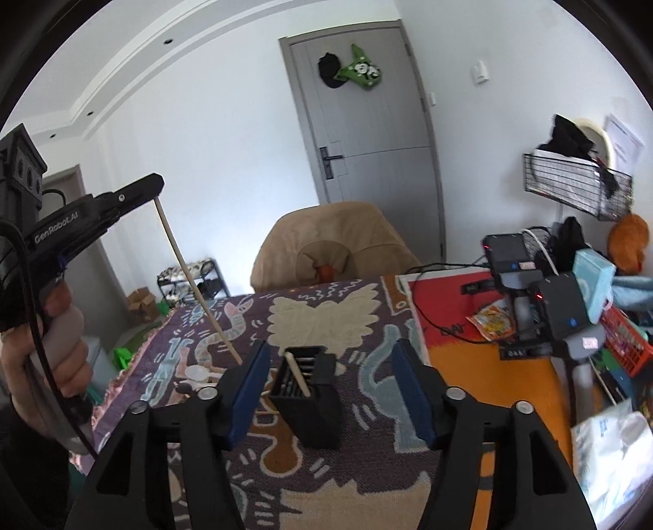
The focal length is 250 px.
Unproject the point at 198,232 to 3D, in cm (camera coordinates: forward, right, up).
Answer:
(191.8, -113.4, 41.7)

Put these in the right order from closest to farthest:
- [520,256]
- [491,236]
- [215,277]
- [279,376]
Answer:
[279,376], [520,256], [491,236], [215,277]

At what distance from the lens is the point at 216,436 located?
0.212 ft

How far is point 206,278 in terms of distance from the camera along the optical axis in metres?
1.926

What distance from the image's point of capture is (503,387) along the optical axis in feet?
0.901

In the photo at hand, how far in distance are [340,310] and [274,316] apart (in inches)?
6.20

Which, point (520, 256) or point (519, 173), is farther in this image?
point (519, 173)

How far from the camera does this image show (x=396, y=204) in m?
1.693

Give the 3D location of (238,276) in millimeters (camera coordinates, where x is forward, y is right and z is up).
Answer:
(2107, -805, 37)

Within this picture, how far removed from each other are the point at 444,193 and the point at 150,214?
2.501 metres

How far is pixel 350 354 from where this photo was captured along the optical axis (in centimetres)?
41.6

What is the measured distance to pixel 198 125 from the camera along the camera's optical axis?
1.471 metres

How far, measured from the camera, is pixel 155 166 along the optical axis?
163.0cm

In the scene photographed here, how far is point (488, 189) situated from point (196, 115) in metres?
2.009

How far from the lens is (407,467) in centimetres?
22.0

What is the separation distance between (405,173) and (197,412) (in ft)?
5.873

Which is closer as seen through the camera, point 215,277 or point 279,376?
point 279,376

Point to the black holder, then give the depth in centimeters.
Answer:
[314, 404], 21.8 centimeters
